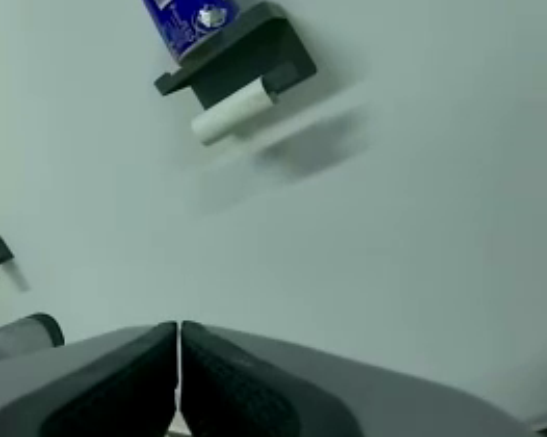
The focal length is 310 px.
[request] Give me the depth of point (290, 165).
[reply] About 460 millimeters.
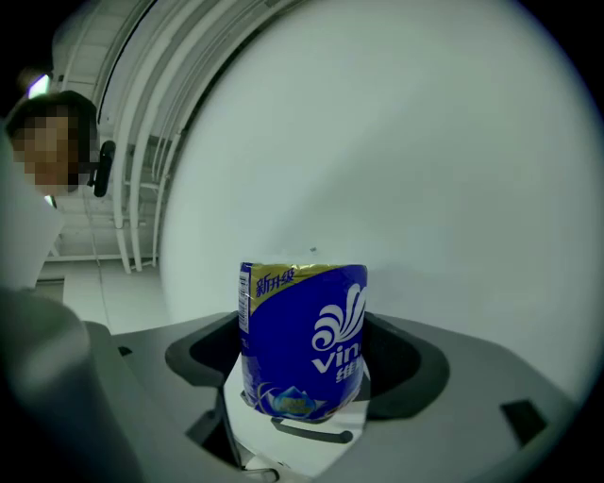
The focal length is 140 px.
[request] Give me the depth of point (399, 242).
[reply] About 129 millimeters.
